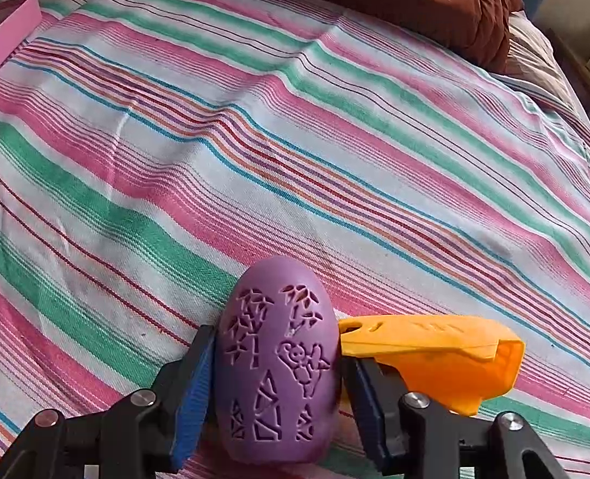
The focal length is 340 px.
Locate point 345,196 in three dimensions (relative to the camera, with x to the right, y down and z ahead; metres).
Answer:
(0.025, -0.021, 0.163)

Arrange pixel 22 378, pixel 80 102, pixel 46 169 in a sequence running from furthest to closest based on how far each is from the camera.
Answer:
pixel 80 102
pixel 46 169
pixel 22 378

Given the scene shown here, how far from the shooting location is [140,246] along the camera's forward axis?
0.122 meters

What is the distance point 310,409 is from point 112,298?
8.1 cm

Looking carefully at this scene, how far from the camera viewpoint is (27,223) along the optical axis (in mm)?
112

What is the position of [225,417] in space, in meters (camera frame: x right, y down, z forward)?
(-0.021, 0.055, 0.091)

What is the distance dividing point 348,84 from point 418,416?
7.88 inches

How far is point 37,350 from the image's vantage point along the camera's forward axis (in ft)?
0.304

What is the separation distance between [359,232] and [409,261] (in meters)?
0.029

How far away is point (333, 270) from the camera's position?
0.467 feet

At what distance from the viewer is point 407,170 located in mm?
182

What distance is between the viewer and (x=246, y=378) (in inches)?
3.70

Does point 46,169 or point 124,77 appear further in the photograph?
point 124,77

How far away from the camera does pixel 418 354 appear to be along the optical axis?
0.310 feet

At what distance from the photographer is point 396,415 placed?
0.236 ft

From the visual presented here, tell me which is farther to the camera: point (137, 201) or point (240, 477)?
point (137, 201)

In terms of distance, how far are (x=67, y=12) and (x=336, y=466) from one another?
1.235 ft

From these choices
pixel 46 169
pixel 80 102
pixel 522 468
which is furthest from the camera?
pixel 80 102

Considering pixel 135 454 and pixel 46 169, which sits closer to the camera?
pixel 135 454

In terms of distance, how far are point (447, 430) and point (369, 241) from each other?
0.331ft

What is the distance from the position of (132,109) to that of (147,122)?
0.58 inches

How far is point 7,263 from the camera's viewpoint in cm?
10.2

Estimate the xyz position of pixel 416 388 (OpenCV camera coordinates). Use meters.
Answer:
(0.040, 0.048, 0.097)
